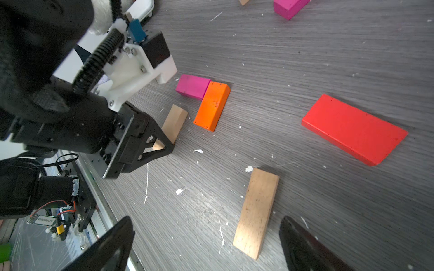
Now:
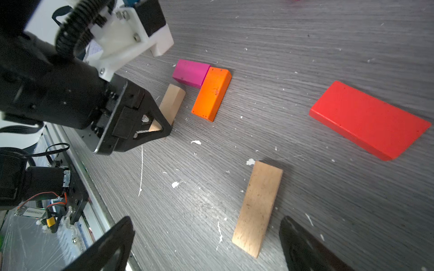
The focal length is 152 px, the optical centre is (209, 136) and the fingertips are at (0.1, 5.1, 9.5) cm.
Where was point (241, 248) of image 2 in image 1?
[242, 251]
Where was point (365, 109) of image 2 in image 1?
[350, 120]
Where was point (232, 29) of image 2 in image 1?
[230, 46]
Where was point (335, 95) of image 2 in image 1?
[323, 107]
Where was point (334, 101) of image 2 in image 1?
[322, 113]
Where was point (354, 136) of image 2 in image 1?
[341, 144]
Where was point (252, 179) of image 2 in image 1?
[251, 185]
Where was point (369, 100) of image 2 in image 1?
[353, 112]
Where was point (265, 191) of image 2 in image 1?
[263, 196]
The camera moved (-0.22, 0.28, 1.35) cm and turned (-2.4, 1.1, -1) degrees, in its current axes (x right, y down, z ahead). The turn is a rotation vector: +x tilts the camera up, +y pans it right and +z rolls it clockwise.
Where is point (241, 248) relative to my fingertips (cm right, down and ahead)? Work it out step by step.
In image 1: (242, 251)
Lens distortion: small
Without the rotation = (242, 251) rotated by (2.4, -1.1, 1) degrees = (236, 241)
Disparity in y = 241 - 248 = -7 px, too small to triangulate
Estimated depth ≈ 13.4 cm
Right of the camera ≈ 2.9 cm
Down from the camera ≈ 9.2 cm
From the fingertips = (right, down, depth) - fingertips = (2.9, 9.2, 13.4) - (0.1, 5.1, 9.5) = (2.8, 4.1, 3.9) cm
Between the fingers? no
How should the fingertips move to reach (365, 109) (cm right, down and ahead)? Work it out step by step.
In image 1: (350, 120)
Lens distortion: small
Without the rotation = (350, 120) rotated by (2.4, -1.1, 1) degrees = (346, 116)
Disparity in x = 346 - 365 = -19 px
Pixels from centre = 346 - 209 = 137 px
Depth = (focal length * move right - pixels from centre * move ahead) / disparity = (152 * (-0.22) - 137 * 1.35) / (-19) = (-33.44 - 184.95) / (-19) = -218.39 / (-19) = 11.5 cm
Right of the camera ≈ 11.9 cm
Down from the camera ≈ -1.9 cm
From the fingertips = (right, down, depth) - fingertips = (11.9, -1.9, 11.5) - (0.1, 5.1, 9.5) = (11.8, -7.0, 2.0) cm
Between the fingers? no
